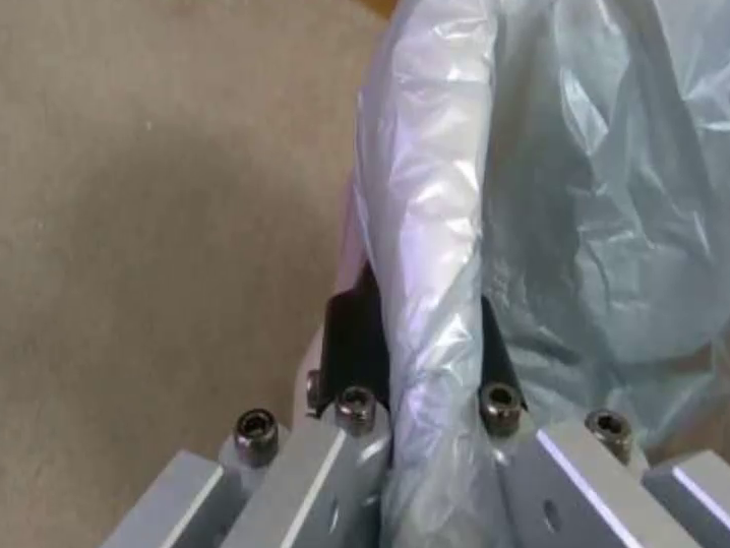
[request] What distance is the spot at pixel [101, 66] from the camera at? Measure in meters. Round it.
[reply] 0.37 m
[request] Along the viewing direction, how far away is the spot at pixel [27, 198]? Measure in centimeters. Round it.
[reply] 32 cm
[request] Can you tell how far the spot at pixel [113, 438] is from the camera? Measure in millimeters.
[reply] 301 mm
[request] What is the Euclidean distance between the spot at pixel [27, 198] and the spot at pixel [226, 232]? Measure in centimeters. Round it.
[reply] 13 cm
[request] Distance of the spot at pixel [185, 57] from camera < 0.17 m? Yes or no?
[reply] No
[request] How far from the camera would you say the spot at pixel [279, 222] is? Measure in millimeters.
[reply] 395 mm
